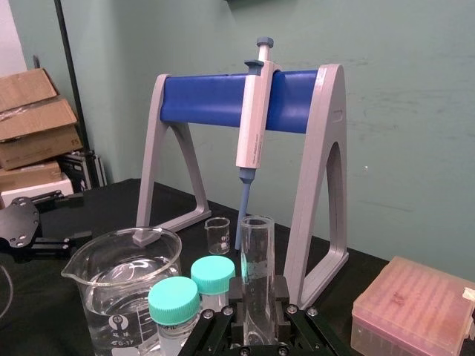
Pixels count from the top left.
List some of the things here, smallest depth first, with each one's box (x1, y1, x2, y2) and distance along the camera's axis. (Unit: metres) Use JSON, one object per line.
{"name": "glass beaker", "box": [240, 216, 276, 345], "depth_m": 0.132}
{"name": "glass beaker", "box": [62, 228, 182, 356], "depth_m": 0.272}
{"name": "pink plastic box", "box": [351, 257, 475, 356], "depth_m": 0.275}
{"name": "blue gray pipette stand", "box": [136, 65, 348, 308], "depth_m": 0.302}
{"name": "pipette", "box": [235, 37, 281, 251], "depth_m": 0.319}
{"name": "glass beaker", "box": [205, 217, 230, 254], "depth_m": 0.452}
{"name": "cardboard box", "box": [0, 69, 82, 170], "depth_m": 1.540}
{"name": "cardboard box", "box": [0, 161, 62, 191], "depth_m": 1.563}
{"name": "white box", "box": [0, 174, 73, 208], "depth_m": 1.584}

